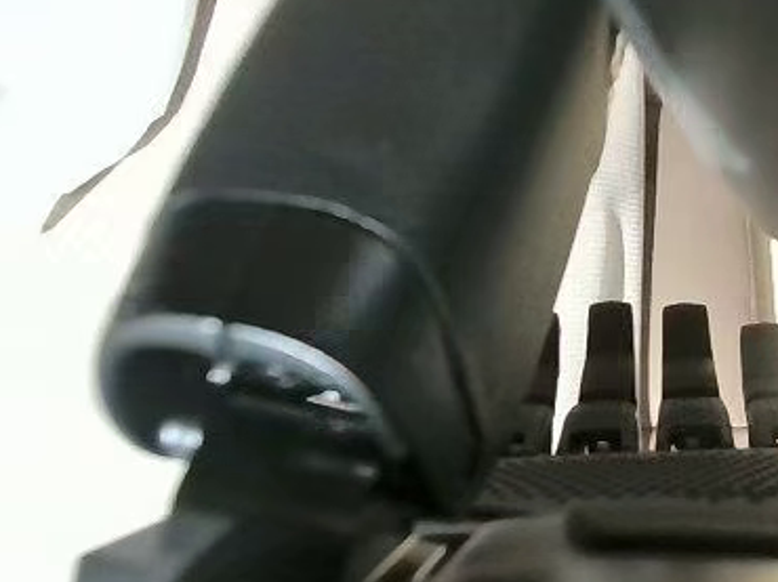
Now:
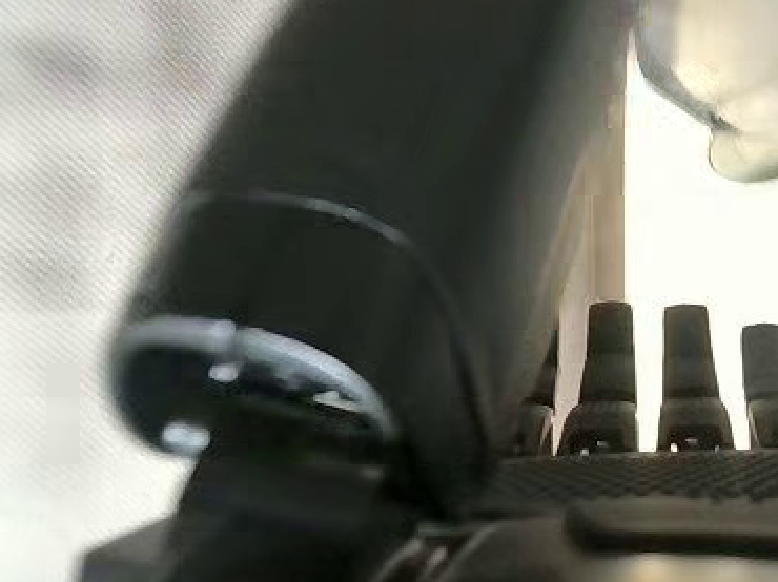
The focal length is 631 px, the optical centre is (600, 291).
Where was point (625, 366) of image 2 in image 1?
on the gripper
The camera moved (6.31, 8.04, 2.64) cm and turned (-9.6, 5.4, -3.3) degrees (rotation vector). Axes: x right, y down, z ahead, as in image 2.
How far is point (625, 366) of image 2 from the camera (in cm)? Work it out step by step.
Same point in image 1: it moves with the camera, so can't triangulate
Estimated depth ≈ 13.8 cm
